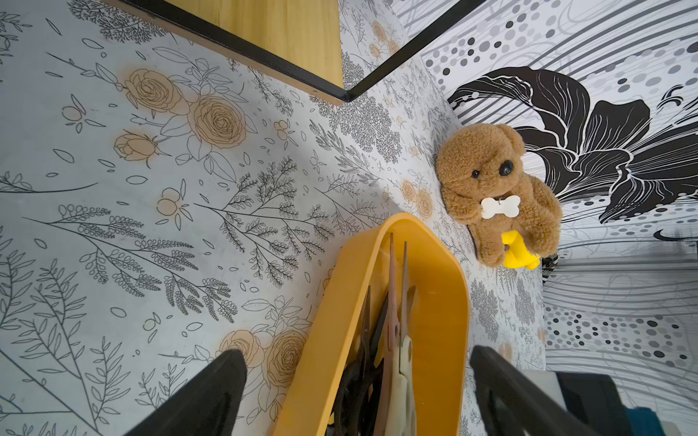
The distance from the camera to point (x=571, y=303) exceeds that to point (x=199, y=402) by 26 inches.
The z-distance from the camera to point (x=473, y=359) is 3 inches.
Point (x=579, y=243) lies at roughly 28 inches from the camera.
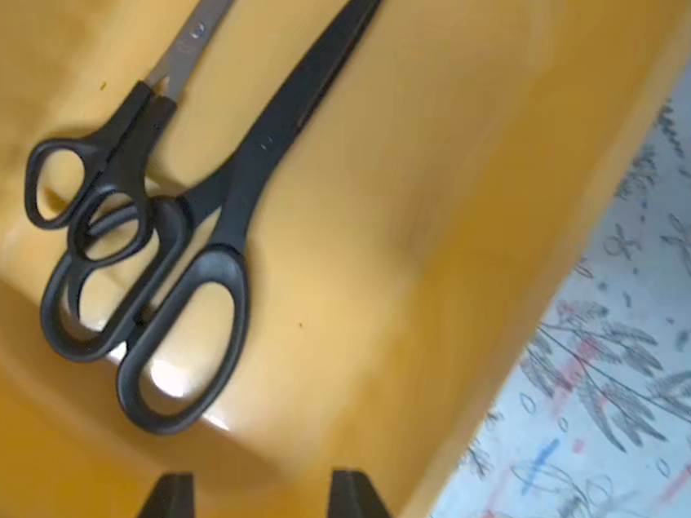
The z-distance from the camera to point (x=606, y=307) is 8 inches.
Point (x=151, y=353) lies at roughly 7 inches from the camera.
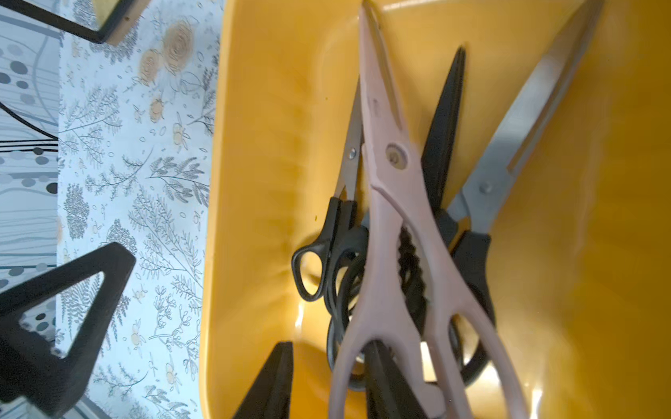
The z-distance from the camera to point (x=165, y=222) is 9 inches.
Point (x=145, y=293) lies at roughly 10 inches from the camera.
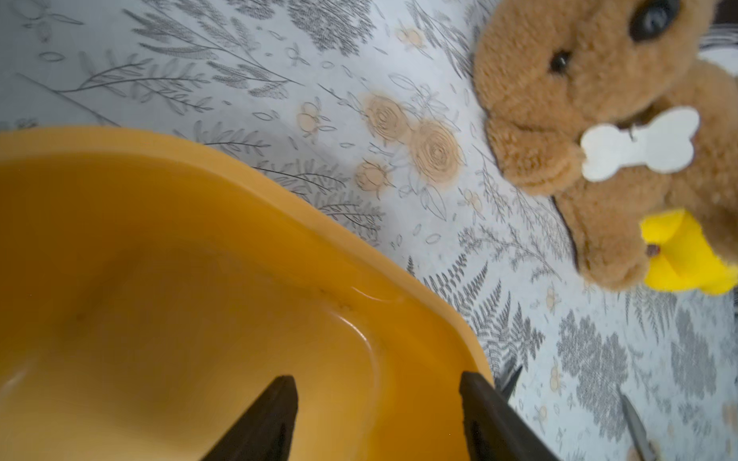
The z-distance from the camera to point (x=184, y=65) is 5 inches.
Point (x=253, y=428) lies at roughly 3 inches from the camera.
